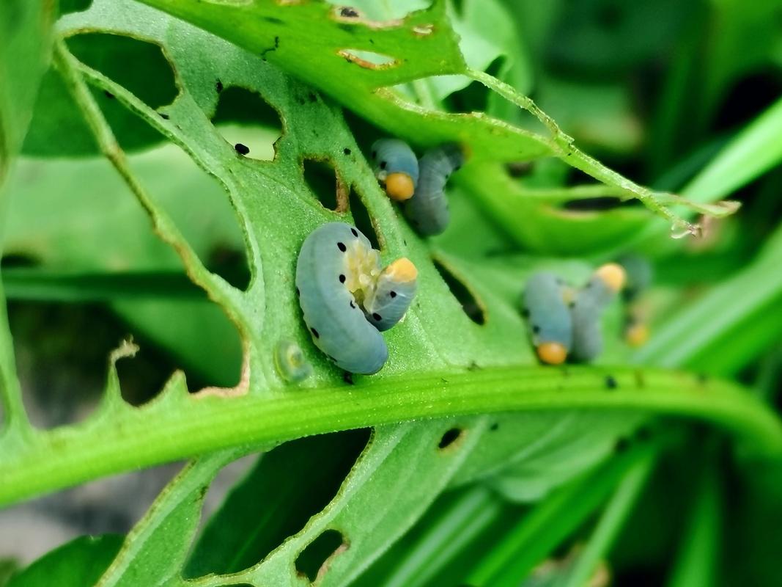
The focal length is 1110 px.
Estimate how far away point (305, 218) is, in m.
0.081
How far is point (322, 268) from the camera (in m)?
0.076
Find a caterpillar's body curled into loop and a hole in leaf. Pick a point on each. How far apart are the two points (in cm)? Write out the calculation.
Caterpillar's body curled into loop: pixel (350, 296), depth ≈ 7.7 cm
Hole in leaf: pixel (278, 487), depth ≈ 9.2 cm
Offset across the image ≈ 1.7 cm
Depth offset = 9.2 − 7.7 = 1.5 cm
Total distance = √(offset across the image² + depth offset²) = √(1.7² + 1.5²) = 2.3 cm
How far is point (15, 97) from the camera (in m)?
0.066
